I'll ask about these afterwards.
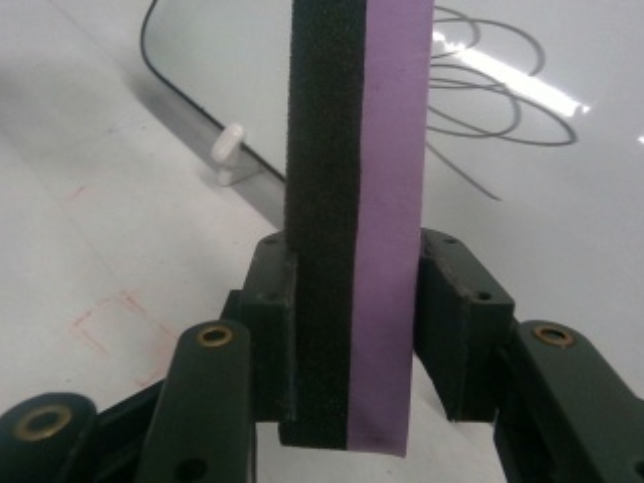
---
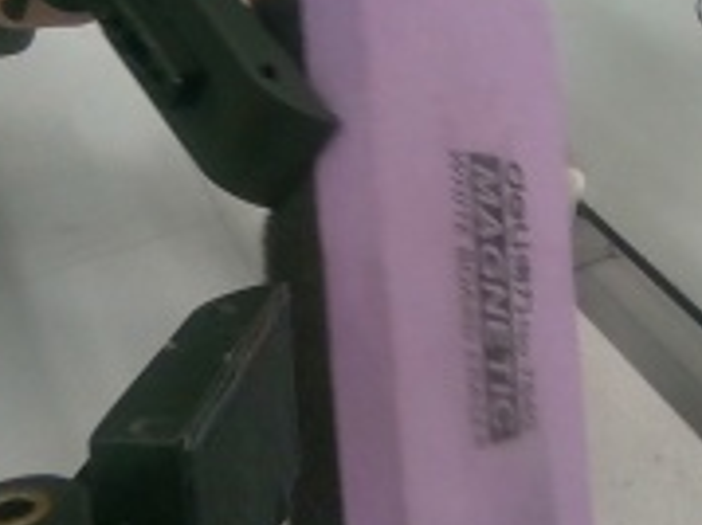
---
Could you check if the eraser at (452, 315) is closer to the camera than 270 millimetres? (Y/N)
Y

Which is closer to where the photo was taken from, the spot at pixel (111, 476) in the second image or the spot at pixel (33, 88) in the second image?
The spot at pixel (111, 476) in the second image

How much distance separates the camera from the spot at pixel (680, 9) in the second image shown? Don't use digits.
Two hundred thirty-two millimetres

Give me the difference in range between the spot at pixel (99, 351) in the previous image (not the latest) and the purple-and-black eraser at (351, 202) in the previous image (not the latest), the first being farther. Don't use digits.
Eighty-nine millimetres

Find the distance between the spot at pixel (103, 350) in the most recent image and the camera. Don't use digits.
Two hundred fifty-eight millimetres

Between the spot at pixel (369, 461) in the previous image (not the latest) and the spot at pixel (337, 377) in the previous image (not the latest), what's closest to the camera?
The spot at pixel (337, 377) in the previous image (not the latest)

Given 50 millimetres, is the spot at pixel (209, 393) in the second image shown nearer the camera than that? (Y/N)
N

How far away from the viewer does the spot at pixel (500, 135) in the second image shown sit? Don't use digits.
One hundred thirty-eight millimetres

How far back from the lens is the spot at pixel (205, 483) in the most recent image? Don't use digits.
Sixty-nine millimetres

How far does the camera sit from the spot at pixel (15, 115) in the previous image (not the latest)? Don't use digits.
Two hundred sixty-five millimetres

